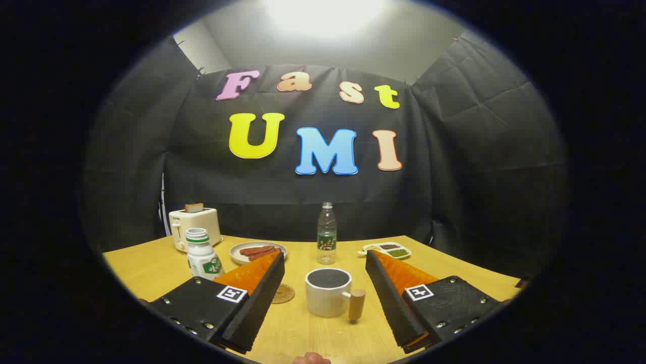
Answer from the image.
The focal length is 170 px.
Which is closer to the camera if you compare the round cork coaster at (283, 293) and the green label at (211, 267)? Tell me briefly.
Going with the green label.
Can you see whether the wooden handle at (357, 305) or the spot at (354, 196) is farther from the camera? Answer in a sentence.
That would be the spot at (354, 196).
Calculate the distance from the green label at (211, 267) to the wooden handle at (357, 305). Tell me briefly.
roughly 8.8 inches
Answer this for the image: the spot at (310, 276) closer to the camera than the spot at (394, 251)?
yes
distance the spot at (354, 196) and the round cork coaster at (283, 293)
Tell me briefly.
Just about 26.8 inches.
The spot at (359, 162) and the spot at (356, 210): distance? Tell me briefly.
Roughly 11.9 inches.
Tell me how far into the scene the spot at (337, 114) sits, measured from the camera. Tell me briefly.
Around 35.2 inches.
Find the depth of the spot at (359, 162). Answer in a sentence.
I'd estimate 35.4 inches.
